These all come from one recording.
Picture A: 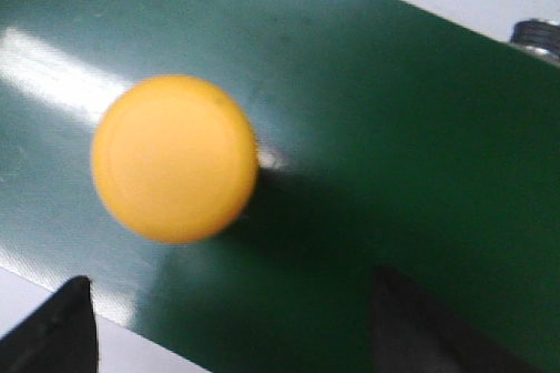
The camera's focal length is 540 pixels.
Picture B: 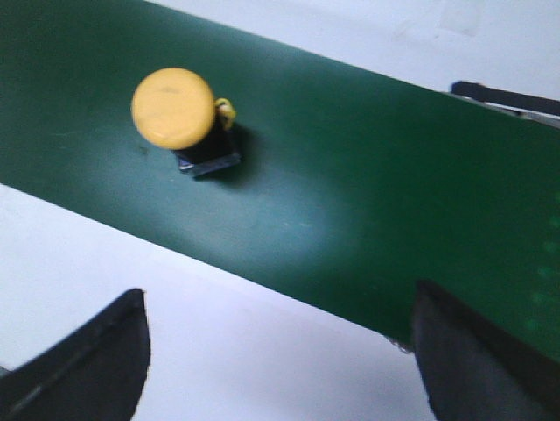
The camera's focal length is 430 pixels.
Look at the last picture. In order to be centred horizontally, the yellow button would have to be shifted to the right.
